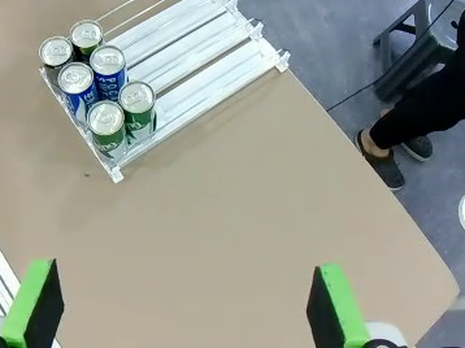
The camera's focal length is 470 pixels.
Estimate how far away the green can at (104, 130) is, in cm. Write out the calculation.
Physical size ≈ 4.7 cm
Endpoints: (91, 132), (125, 129)
Size in the image = sqrt((125 - 91)^2 + (132 - 129)^2) = 34 px
Distance = focal length * physical size / size in the image = 470 * 4.7 / 34 = 65.0 cm
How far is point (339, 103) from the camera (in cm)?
182.8
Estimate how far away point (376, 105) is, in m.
1.832
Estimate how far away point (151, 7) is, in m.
0.874
